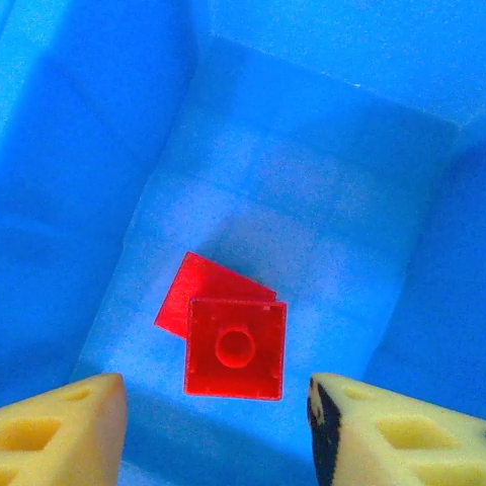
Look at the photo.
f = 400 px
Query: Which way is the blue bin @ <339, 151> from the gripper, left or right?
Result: Right, I think.
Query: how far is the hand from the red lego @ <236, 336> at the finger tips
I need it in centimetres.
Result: Close to 4.1 centimetres.
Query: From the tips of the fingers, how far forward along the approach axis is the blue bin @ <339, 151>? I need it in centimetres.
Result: It's 11.8 centimetres.
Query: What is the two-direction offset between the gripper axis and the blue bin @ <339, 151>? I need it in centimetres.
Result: It's 5.9 centimetres right and 3.0 centimetres up in the gripper's frame.
